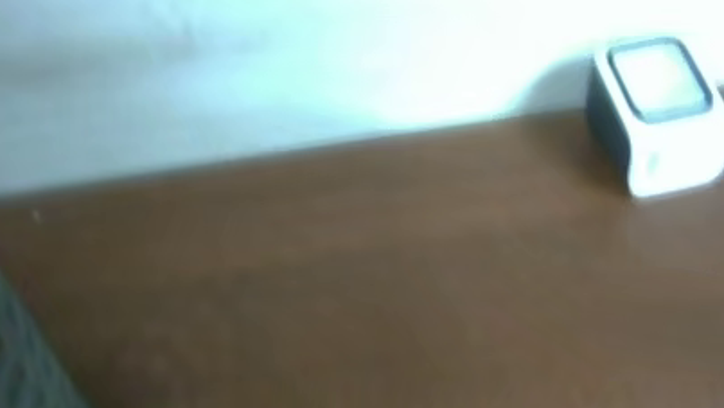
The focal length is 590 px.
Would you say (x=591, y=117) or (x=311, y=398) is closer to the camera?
(x=311, y=398)

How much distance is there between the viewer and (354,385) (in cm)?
41.6

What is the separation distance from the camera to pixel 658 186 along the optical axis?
503mm

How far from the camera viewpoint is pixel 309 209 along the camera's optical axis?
21.84 inches

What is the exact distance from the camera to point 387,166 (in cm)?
58.6

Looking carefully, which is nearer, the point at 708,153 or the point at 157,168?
the point at 708,153

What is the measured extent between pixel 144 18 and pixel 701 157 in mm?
493

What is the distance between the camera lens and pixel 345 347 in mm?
440

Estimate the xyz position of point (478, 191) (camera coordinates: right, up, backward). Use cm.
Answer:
(10.9, 1.1, -54.4)

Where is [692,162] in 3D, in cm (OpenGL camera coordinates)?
(28.3, 3.5, -49.2)

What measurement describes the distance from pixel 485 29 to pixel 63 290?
448 mm

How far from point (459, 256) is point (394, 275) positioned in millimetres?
58

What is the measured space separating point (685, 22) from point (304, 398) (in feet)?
1.596

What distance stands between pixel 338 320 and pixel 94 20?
334 millimetres

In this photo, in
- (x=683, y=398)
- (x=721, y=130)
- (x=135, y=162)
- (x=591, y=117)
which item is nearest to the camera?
(x=683, y=398)

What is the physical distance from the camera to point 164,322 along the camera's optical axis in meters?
0.480

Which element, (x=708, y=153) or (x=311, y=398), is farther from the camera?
(x=708, y=153)

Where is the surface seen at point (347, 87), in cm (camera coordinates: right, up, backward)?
(-1.3, 11.2, -57.8)

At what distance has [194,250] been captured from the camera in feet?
1.753

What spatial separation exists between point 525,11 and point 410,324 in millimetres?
302

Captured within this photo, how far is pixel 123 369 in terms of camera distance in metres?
0.451

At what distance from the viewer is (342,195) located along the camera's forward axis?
1.848 ft

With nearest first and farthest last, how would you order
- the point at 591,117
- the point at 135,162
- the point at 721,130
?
the point at 721,130 < the point at 591,117 < the point at 135,162
